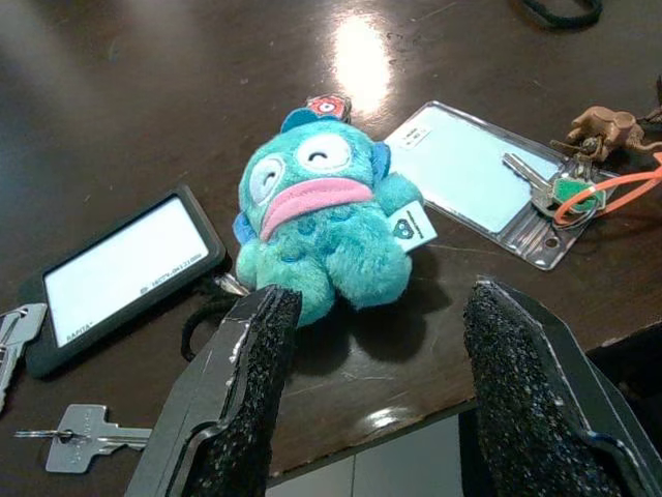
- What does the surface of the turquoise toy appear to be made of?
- It appears to be made of soft, fuzzy plush fabric.
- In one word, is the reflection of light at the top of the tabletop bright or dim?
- Bright
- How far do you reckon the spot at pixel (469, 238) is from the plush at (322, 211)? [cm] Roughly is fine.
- about 8 centimeters
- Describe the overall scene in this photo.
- A turquoise plush character with big pink lips sits on a dark, glossy table, with a card holder on either side of it and several keys nearby. A small brown animal figure and an orange loop are at the right. Two dark gripper jaws with rough, speckled inner pads reach in from the bottom.
